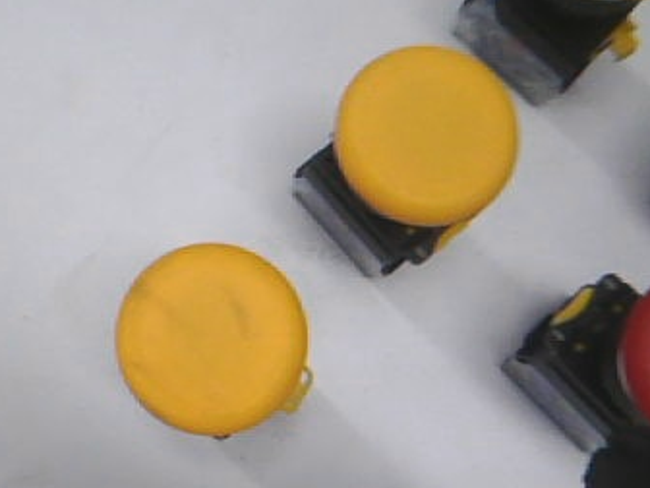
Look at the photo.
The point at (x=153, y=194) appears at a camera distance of 26.2 cm.
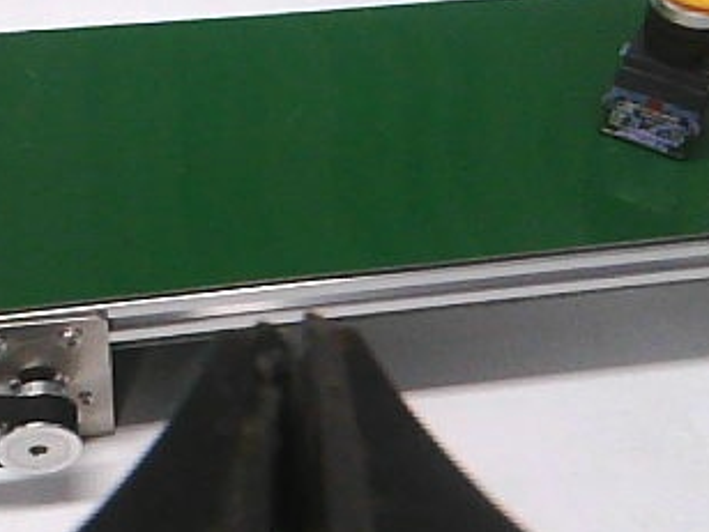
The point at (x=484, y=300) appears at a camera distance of 40.7 cm.
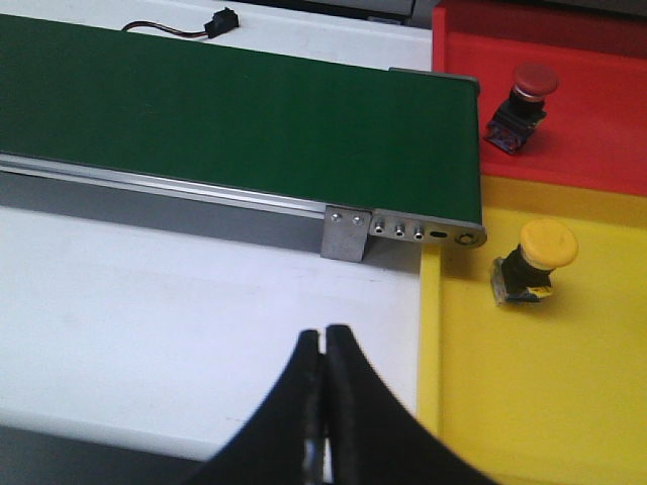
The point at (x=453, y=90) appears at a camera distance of 41.8 cm.
